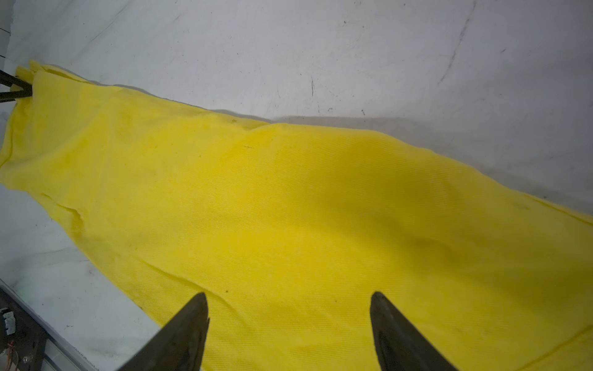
Which is the more faraway one, the spot at 389,192 or the spot at 341,84? Answer in a sentence. Between the spot at 389,192 and the spot at 341,84, the one lying at greater depth is the spot at 341,84.
So is the spot at 205,313 further from the camera than 2.3 inches, would you say? Write 1 for yes and 0 for no. 1
So how far away from us is the spot at 219,121 in this picture? (in inches) A rough figure will do. Answer in a sentence. From where the picture was taken, the spot at 219,121 is about 8 inches away.
What distance is the spot at 275,249 from the camera at? (in inches) A rough figure will do. Answer in a sentence. The estimated depth of the spot at 275,249 from the camera is 7 inches.
Depth estimate for the spot at 262,12, please. (in inches) A rough figure will do. Answer in a sentence. The picture puts the spot at 262,12 at a depth of 8 inches.
Please tell me the depth of the spot at 114,38 as seen from the camera. (in inches) A rough figure will do. Answer in a sentence. The estimated depth of the spot at 114,38 from the camera is 12 inches.
Based on this photo, what's the distance between the spot at 389,192 and the spot at 205,313? (in inches) A rough figure will do. Answer in a sentence. From the spot at 389,192 to the spot at 205,313 it is 5 inches.
